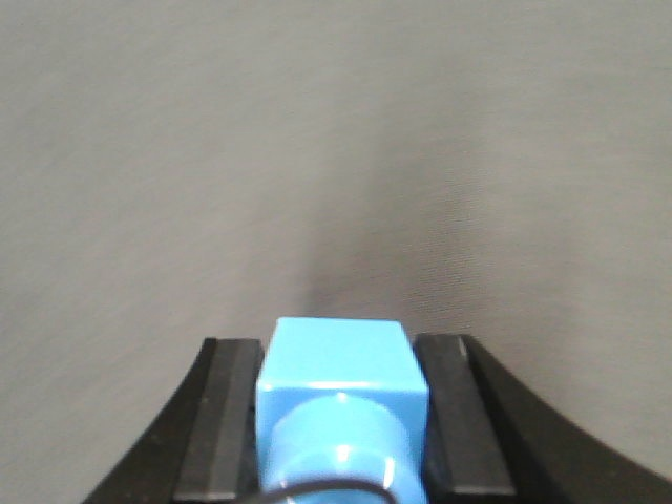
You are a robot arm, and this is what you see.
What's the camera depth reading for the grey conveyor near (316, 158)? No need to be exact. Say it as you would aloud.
Twelve inches

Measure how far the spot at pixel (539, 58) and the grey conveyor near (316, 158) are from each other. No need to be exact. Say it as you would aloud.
Six inches

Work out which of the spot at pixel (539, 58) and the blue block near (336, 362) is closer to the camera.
The blue block near (336, 362)

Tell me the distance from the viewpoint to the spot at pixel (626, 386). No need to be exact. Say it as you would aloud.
Ten inches

